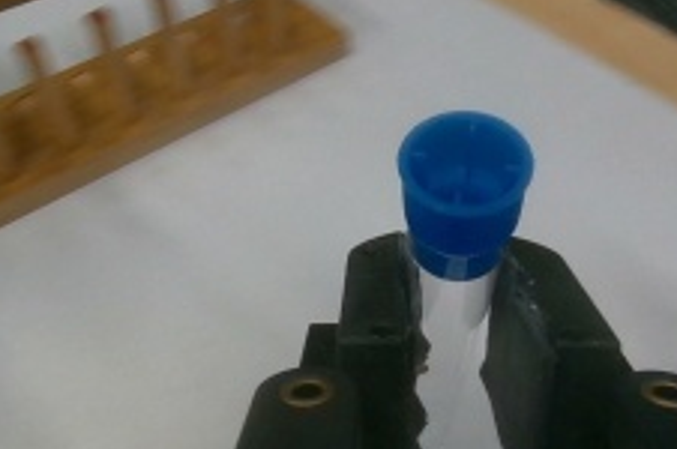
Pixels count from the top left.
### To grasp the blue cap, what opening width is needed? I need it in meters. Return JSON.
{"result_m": 0.012}

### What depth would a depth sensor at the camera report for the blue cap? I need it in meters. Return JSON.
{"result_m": 0.071}

